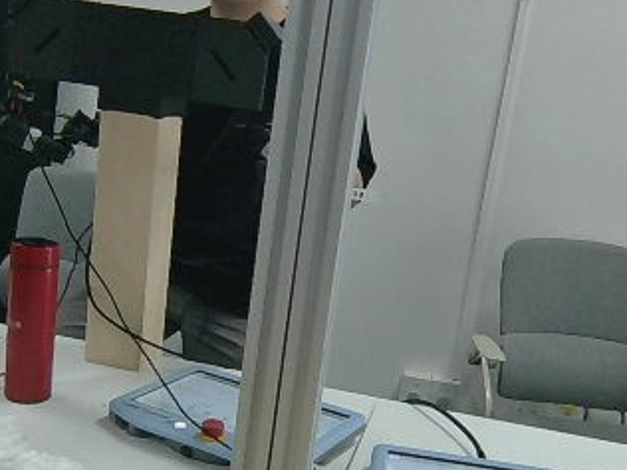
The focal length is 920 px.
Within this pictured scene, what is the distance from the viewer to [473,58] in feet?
8.23

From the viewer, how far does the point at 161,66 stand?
1.33 m

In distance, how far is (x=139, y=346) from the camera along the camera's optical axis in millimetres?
1416

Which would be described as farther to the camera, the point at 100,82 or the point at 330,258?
the point at 100,82

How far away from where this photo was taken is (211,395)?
1288 mm

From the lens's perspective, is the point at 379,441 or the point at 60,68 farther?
the point at 60,68

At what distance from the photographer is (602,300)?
2349mm

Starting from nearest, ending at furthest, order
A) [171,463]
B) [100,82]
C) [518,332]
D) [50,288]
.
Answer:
[171,463] < [50,288] < [100,82] < [518,332]

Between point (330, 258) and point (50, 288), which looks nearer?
point (330, 258)

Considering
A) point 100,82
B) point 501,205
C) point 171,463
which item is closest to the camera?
point 171,463

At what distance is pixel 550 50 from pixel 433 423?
1433 mm

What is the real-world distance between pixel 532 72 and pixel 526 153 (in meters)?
0.21

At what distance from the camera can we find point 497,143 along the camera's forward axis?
252.0cm

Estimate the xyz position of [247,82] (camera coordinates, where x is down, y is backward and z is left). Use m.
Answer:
(-0.213, -1.306, 0.093)

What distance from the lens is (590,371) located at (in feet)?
7.48

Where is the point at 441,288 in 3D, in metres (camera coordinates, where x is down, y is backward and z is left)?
(0.155, -2.632, -0.368)

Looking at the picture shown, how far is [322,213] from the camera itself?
669 millimetres

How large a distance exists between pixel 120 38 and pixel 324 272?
78.6 centimetres

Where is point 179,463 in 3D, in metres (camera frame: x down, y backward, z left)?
(0.284, -1.124, 0.167)

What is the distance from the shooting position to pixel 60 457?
1.09m

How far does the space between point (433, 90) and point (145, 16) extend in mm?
1346

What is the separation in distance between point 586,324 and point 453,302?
1.347 feet

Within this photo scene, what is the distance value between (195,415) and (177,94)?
46.1 cm
